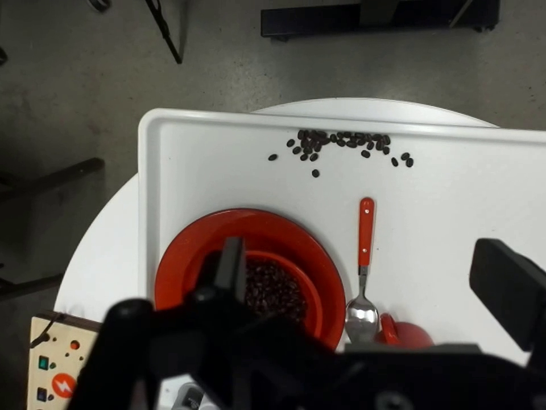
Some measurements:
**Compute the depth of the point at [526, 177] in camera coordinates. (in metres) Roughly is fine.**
It's roughly 0.48 metres from the lens.

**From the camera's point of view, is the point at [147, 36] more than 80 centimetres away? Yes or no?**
yes

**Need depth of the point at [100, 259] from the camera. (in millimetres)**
That's 619 millimetres.

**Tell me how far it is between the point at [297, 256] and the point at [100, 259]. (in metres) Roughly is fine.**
Just about 0.30 metres.

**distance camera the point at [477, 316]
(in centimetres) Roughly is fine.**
That's 52 centimetres.

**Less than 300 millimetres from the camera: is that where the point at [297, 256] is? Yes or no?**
no

